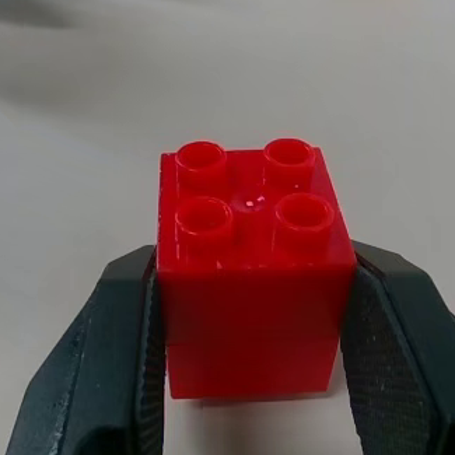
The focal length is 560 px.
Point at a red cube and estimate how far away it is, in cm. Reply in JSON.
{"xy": [254, 249], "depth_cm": 8.3}
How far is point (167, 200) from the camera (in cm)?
9.3
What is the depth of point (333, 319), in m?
0.088
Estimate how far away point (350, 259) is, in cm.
8.1
